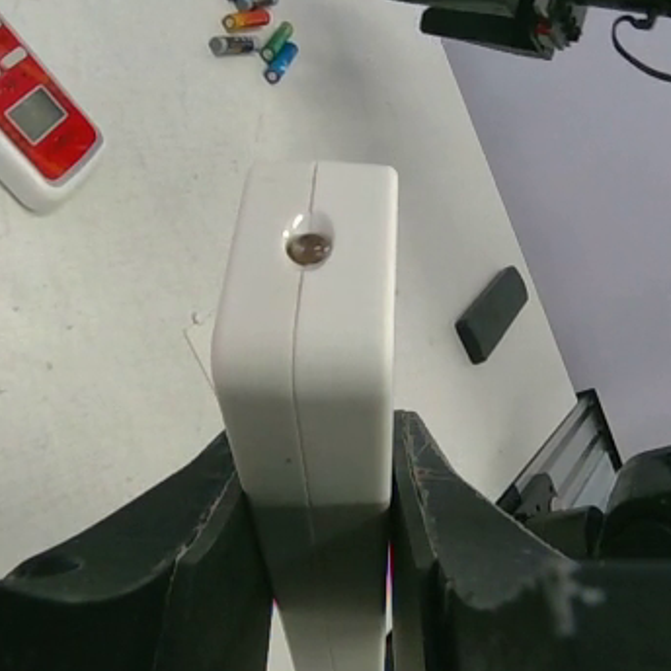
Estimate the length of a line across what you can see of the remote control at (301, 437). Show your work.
True size ≈ 1.9 cm
Endpoints: (226, 436), (390, 440)
Size in pixels = √((390 - 226)² + (440 - 436)²) = 164 px
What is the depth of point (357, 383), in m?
0.081
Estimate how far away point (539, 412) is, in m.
0.703
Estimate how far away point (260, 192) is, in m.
0.093
